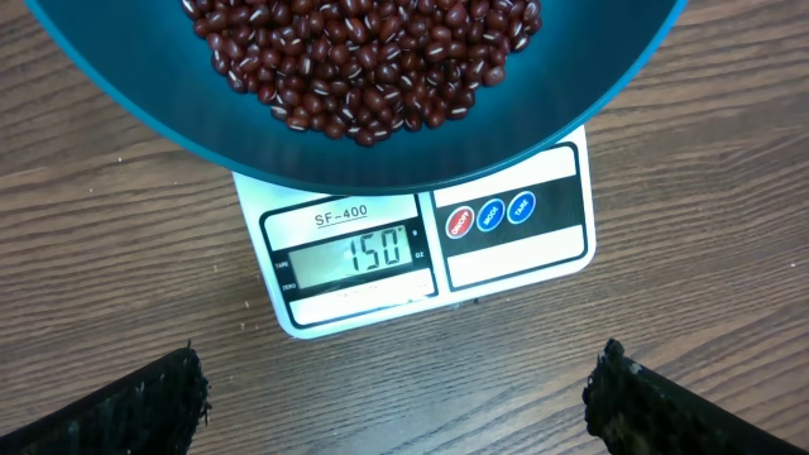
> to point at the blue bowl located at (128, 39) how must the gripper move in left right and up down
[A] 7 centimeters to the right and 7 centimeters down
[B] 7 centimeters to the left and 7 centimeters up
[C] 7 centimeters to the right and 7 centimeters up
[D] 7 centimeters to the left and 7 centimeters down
[B]
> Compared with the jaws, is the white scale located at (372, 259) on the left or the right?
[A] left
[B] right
[A]
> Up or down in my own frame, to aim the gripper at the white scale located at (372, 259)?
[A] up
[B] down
[B]
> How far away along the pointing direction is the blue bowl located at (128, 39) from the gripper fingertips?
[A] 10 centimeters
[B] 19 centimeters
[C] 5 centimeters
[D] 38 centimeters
[C]
